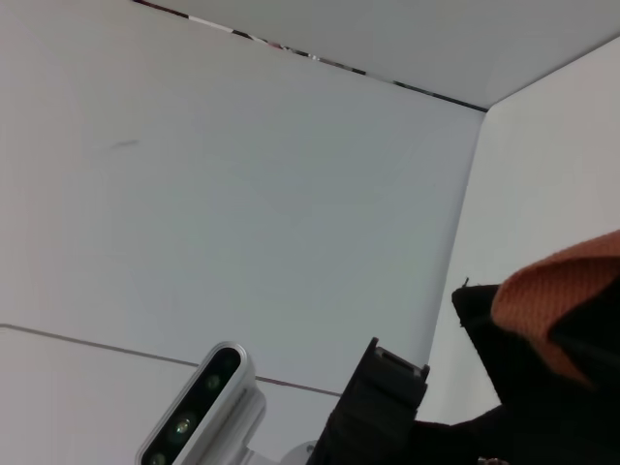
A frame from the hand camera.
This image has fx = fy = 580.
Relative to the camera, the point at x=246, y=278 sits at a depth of 0.709m.
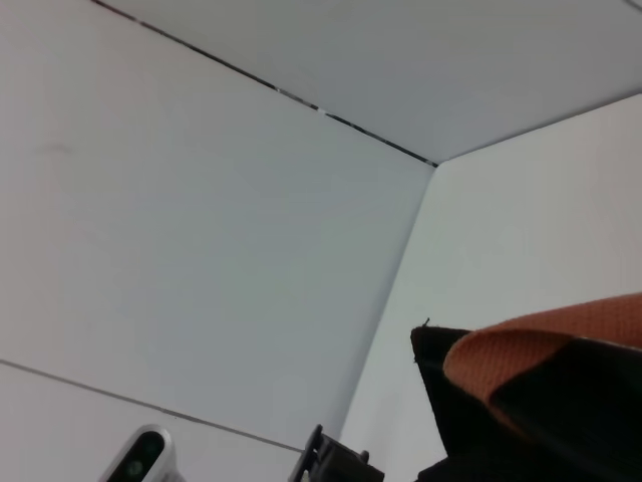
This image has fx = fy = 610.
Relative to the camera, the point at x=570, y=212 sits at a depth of 0.506m.
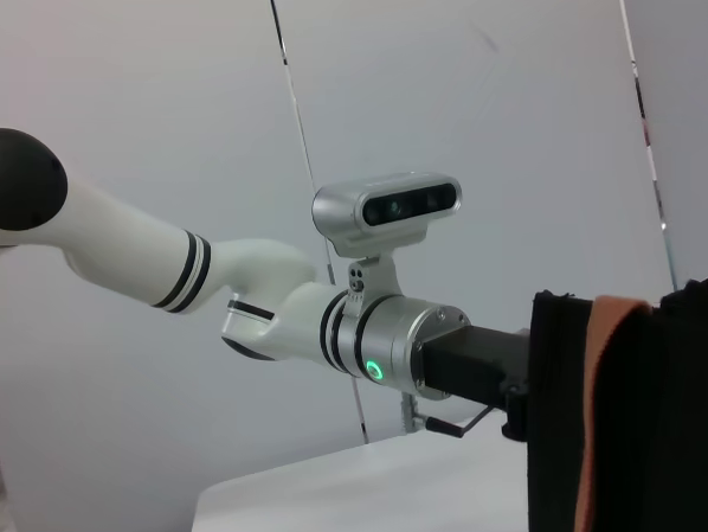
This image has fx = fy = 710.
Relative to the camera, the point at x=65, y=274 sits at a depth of 0.779m.
